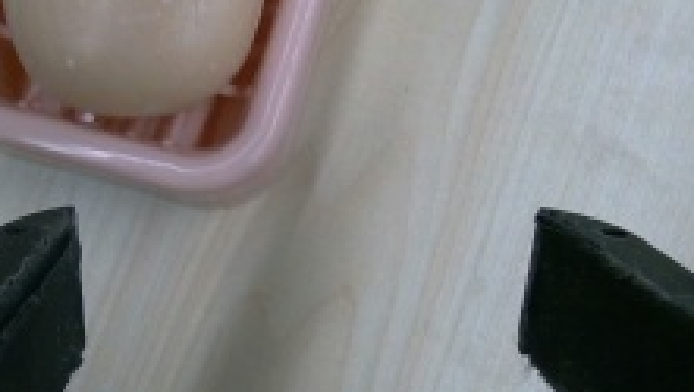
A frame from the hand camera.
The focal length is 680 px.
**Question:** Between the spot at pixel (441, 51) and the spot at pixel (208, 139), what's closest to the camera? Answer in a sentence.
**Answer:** That's the spot at pixel (208, 139).

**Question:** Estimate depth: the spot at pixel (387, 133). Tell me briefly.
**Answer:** 17.6 cm or so.

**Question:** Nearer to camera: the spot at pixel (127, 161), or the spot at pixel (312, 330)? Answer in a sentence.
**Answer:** The closer one is the spot at pixel (127, 161).

